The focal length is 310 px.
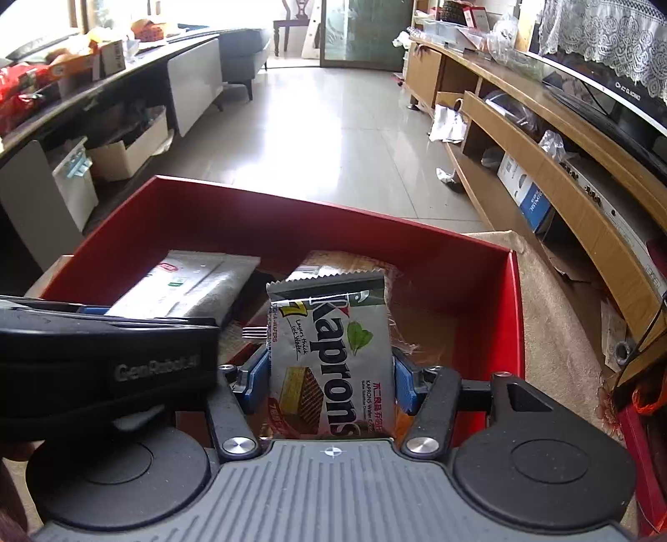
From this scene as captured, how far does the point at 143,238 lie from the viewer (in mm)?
220

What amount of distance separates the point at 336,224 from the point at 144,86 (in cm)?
88.0

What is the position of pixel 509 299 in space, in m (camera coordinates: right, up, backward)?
(0.098, -0.010, -0.155)

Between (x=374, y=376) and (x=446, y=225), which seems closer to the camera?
(x=374, y=376)

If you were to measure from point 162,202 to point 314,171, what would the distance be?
0.707 metres

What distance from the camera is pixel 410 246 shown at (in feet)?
0.627

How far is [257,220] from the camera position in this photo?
216mm

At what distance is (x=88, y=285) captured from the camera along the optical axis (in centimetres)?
17.4

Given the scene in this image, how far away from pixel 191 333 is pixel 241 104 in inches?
62.27

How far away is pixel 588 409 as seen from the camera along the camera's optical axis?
16.7 cm

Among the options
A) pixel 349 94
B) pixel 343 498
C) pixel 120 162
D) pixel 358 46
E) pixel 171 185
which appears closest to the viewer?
pixel 343 498

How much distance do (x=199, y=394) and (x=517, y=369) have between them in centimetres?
13.2

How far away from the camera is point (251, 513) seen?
0.038 meters

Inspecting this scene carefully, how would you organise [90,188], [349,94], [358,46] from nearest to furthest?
[90,188], [349,94], [358,46]

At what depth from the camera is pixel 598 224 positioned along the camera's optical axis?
0.965 feet

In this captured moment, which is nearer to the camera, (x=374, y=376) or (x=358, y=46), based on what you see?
(x=374, y=376)

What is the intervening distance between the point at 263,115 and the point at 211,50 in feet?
1.280

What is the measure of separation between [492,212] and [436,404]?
0.619 metres

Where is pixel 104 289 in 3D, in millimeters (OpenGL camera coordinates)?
(-174, -5, -189)

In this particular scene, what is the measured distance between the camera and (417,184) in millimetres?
860

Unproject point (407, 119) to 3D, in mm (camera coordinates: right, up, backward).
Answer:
(333, 748, -1261)

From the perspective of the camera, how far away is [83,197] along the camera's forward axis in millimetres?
481
